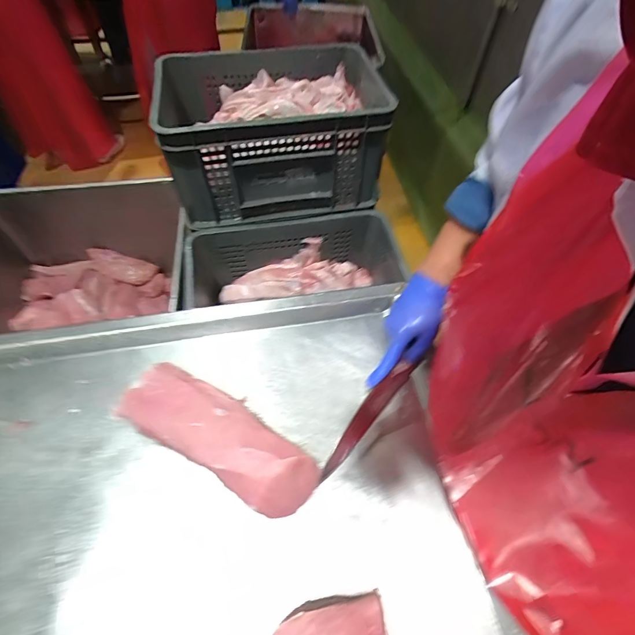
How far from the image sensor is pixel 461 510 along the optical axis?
0.408 m

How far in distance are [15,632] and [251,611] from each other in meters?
0.270

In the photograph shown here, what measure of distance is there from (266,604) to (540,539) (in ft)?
1.098

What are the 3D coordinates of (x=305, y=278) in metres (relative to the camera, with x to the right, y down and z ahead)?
(-0.034, -0.107, 0.970)

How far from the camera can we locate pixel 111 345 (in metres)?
0.587

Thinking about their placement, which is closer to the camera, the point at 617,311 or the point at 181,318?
the point at 617,311

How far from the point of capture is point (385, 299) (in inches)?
25.33

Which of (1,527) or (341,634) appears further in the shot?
(1,527)

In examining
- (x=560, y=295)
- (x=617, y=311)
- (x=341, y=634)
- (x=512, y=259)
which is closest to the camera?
(x=617, y=311)

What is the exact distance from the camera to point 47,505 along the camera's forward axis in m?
0.477

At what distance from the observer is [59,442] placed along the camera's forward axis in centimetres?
51.8

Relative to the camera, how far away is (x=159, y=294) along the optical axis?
132.3 centimetres

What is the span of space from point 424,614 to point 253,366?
0.401 metres

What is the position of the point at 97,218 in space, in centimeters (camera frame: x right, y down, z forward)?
(-73.6, -33.0, 118.5)

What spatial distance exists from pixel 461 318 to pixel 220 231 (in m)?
0.694

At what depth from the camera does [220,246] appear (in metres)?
0.900

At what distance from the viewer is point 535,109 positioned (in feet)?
0.922

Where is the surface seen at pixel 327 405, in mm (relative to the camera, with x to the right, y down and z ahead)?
(15, 140, 562)

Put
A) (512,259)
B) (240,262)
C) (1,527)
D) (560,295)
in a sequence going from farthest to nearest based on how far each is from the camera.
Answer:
(240,262) → (1,527) → (512,259) → (560,295)

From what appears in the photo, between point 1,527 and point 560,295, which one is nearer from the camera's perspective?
point 560,295

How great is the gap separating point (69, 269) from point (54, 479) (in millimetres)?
1002

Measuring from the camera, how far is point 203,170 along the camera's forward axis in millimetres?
774

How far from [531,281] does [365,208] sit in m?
0.726
